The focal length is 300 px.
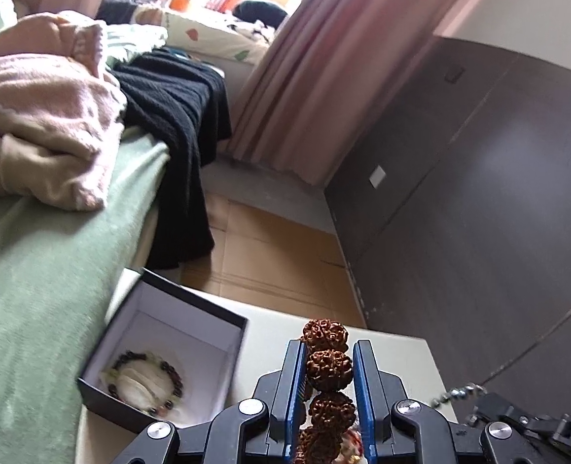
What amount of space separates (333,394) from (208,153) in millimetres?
1089

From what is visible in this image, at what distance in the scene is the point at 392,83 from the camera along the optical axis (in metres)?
1.37

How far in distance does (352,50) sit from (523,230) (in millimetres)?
1139

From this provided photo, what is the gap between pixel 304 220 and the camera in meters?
1.48

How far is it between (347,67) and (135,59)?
972 millimetres

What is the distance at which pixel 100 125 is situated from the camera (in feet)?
1.26

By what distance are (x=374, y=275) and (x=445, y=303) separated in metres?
0.38

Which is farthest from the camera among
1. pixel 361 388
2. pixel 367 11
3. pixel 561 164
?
pixel 367 11

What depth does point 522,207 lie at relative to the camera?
0.63 meters

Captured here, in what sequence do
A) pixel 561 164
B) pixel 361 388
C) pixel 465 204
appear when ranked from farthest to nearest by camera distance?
pixel 465 204, pixel 561 164, pixel 361 388

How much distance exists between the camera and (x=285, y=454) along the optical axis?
0.201ft

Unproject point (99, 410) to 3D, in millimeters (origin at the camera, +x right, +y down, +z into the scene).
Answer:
(-143, 122, 163)

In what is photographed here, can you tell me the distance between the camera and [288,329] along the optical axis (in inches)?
13.14

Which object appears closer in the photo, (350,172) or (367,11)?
(367,11)

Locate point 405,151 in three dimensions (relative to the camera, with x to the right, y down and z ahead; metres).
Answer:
(0.503, -0.358, 1.204)

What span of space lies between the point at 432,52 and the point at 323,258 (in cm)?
119.9

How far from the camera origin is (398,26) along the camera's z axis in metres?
1.18

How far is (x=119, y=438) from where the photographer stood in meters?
0.16

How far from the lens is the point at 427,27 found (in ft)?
3.86

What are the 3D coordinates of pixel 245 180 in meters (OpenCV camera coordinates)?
(-0.203, -0.260, 1.516)

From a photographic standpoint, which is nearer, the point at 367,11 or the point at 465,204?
the point at 465,204

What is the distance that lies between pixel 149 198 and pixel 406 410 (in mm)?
501

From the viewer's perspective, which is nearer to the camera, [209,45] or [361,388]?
[361,388]
